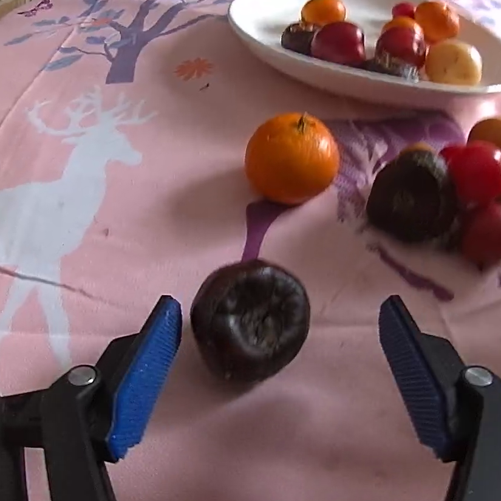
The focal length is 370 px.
**Is the dark purple fruit at (250,320) at a smaller or larger distance from the camera than the white oval plate at (261,14)? Say closer or farther.**
Closer.

**I'm curious, is the dark purple fruit at (250,320) wider than 10 cm? Yes or no?**
No.

**If the dark purple fruit at (250,320) were slid to the white oval plate at (261,14), which way would it move in the image, down or up?**
Up.

